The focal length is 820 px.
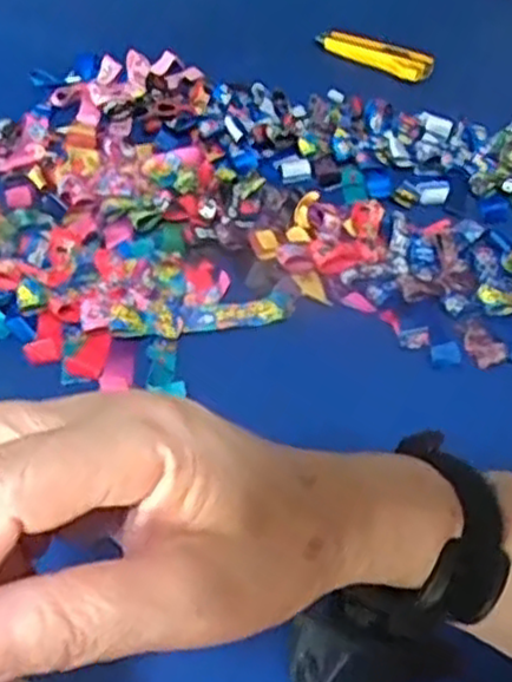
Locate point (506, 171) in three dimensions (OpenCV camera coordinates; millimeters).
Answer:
(216, -146, 688)

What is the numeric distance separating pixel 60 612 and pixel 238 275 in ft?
1.439

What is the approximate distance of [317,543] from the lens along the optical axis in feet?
0.808

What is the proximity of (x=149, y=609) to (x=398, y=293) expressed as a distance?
401mm

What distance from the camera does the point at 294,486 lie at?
9.91 inches

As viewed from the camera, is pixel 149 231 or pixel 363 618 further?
pixel 149 231

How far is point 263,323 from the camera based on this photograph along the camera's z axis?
1.925 feet

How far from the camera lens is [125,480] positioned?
0.732 ft

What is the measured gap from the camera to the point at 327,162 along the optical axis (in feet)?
2.371

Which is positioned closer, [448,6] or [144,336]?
[144,336]

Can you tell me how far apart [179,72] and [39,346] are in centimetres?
39.3

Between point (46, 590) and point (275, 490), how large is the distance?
2.69 inches

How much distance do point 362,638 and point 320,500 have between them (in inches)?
3.26

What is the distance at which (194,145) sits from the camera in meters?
0.744

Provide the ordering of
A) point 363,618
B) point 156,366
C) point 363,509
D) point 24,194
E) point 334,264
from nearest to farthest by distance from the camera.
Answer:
point 363,509, point 363,618, point 156,366, point 334,264, point 24,194

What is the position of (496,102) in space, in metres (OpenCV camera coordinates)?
(0.375, -0.374, 1.247)

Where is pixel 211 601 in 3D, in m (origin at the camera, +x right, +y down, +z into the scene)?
(-0.012, 0.069, 0.223)

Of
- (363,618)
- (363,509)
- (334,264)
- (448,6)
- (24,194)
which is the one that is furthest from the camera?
(448,6)

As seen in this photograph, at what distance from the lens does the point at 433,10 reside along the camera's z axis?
1.096 m

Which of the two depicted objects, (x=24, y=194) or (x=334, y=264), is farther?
(x=24, y=194)

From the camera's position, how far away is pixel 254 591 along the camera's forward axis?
23.0cm

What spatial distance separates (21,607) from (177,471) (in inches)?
1.99

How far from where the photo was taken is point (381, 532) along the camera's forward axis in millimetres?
272
